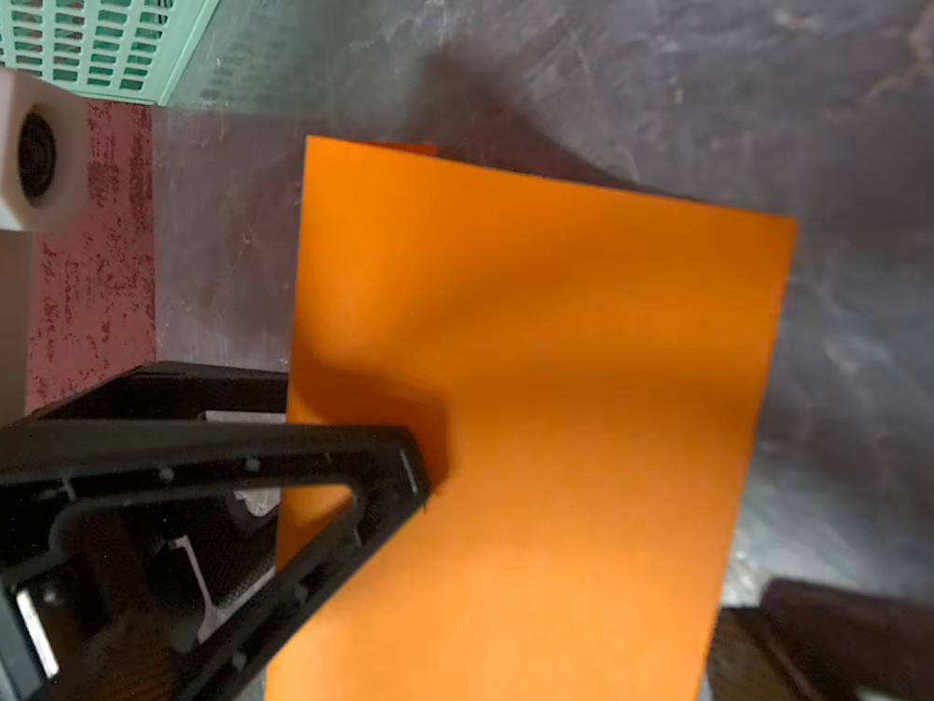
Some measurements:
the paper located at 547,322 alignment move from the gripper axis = 0.021 m right; 0.032 m up.
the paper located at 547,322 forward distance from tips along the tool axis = 0.039 m.
